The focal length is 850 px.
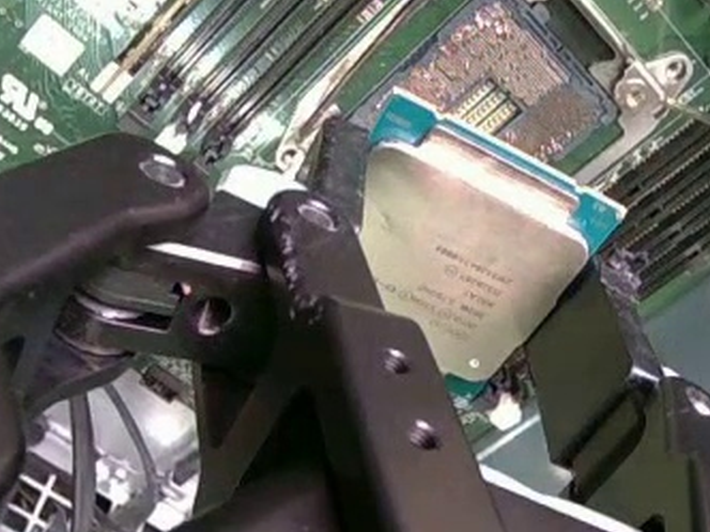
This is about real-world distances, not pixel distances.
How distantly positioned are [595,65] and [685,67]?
2.5 cm

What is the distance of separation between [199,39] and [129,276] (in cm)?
13.7

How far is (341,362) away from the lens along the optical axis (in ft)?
0.273

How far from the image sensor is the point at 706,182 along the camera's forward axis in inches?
9.56

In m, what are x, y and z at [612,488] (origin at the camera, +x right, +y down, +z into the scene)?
(0.035, 0.030, 0.112)

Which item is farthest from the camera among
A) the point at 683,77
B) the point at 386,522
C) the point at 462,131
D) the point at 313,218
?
the point at 683,77

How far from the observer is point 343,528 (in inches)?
2.87

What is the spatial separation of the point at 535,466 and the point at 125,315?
0.197 meters

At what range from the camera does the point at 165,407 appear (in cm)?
31.6

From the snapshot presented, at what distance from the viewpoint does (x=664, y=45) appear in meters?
0.223

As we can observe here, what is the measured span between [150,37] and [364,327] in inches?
6.42

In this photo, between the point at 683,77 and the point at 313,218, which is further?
the point at 683,77

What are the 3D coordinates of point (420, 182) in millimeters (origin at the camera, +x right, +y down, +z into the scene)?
(11, -14, 138)

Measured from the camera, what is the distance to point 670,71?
0.227 metres

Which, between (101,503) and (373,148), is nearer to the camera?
(373,148)

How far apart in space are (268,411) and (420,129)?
0.190ft

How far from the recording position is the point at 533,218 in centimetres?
13.8

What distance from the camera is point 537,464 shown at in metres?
0.272

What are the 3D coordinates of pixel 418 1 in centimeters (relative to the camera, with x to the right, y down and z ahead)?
(1.7, -6.8, 21.9)

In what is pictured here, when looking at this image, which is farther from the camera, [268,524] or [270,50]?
[270,50]

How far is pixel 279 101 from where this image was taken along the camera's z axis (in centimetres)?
23.5

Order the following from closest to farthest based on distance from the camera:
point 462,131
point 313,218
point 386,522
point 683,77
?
point 386,522, point 313,218, point 462,131, point 683,77
